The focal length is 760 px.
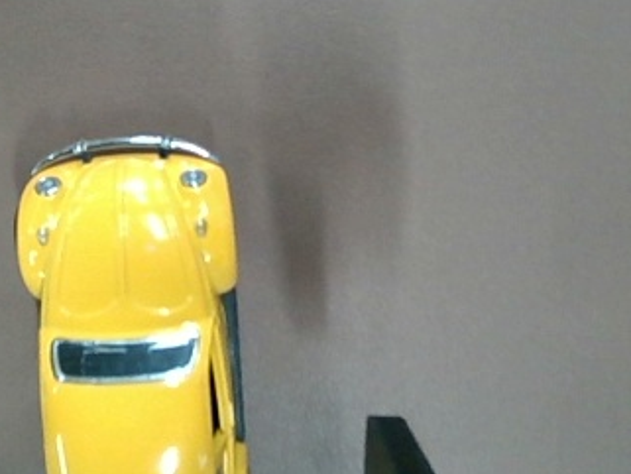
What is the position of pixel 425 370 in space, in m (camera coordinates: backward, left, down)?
(-0.192, -0.026, 0.032)

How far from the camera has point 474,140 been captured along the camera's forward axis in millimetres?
180

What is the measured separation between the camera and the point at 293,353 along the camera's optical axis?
0.19 meters

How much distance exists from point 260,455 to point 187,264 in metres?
0.06

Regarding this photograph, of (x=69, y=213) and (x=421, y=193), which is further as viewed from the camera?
(x=421, y=193)

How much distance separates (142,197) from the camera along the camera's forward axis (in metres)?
0.15

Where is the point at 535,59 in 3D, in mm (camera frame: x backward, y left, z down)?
(-177, -49, -40)

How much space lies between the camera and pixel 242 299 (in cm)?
18.2

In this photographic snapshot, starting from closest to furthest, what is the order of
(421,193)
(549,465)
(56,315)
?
(56,315) → (421,193) → (549,465)

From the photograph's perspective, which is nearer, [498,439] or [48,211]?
[48,211]

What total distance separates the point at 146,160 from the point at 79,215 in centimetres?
1.8

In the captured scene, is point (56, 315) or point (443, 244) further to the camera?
point (443, 244)

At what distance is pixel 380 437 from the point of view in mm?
146

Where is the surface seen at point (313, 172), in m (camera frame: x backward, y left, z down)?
(-0.177, 0.001, -0.015)

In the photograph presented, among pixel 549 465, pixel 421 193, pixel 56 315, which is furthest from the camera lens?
pixel 549 465

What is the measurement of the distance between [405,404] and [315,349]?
26 millimetres

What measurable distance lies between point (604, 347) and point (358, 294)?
0.06 metres

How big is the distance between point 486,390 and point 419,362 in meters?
0.02

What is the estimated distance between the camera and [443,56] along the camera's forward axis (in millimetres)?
174

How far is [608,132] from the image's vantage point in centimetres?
18.4

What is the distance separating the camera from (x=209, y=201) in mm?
156

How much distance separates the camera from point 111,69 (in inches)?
6.47

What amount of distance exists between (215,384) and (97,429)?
2.5 cm
